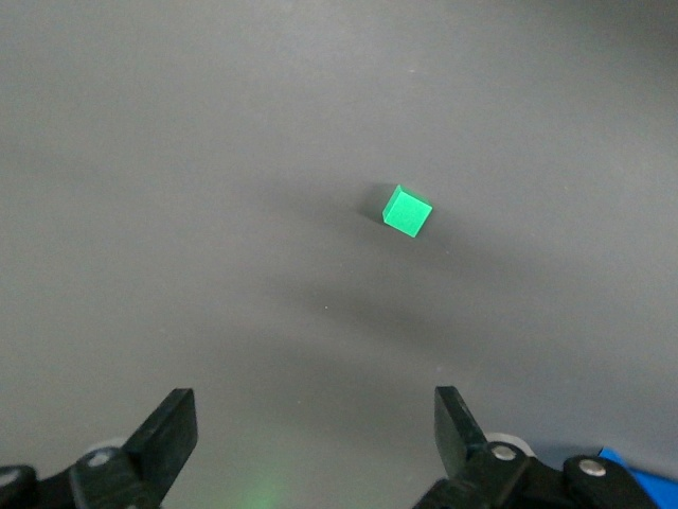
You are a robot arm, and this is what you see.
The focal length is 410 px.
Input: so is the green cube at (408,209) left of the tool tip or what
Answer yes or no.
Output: no
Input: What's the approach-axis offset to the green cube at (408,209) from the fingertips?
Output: It's 10.1 in.
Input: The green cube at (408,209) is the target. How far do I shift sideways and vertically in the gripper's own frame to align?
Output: Go 3.0 in right and 3.5 in up.
